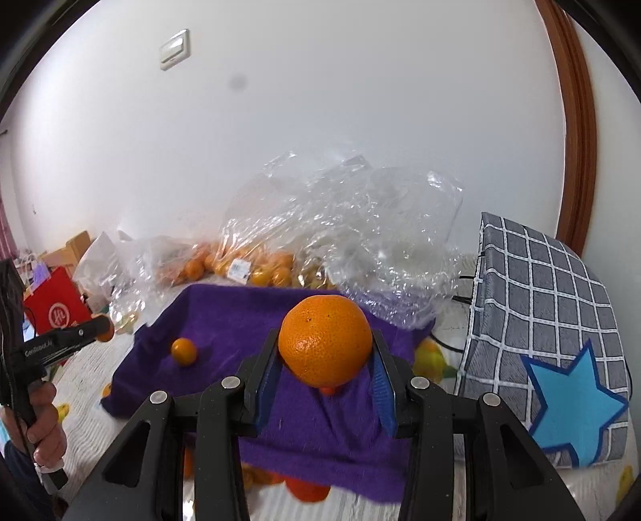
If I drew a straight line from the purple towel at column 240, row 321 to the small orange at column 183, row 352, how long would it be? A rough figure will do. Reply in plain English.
Best guess: 10 cm.
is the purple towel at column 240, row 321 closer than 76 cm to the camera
Yes
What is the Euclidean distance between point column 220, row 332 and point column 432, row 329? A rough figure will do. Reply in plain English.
Looks like 28 cm.
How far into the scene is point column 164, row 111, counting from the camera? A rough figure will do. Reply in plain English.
Roughly 38 cm from the viewpoint.
